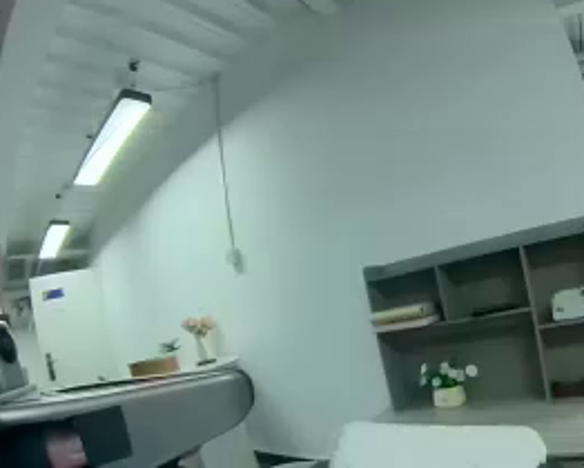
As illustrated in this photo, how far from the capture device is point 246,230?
6.672ft

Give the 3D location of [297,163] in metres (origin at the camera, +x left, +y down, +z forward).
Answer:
(-0.020, -0.346, 1.757)

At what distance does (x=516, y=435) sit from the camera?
0.070 metres

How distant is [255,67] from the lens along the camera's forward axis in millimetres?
2111

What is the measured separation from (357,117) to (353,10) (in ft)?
1.980

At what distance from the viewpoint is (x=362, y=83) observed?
1.503 m

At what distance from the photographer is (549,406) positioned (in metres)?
0.716

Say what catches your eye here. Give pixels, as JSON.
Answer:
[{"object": "cubby shelf", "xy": [493, 315]}]

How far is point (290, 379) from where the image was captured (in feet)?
5.740

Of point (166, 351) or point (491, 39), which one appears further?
point (166, 351)

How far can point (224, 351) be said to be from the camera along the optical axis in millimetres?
2194

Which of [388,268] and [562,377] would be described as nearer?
[562,377]

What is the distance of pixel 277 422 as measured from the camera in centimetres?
184.1

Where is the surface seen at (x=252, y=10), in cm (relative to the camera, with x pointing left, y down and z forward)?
(29.4, -121.5, 185.7)

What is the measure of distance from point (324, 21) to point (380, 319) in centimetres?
154.5

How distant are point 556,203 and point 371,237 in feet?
2.468

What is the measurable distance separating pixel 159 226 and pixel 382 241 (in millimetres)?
2087

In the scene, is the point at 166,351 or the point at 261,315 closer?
the point at 261,315
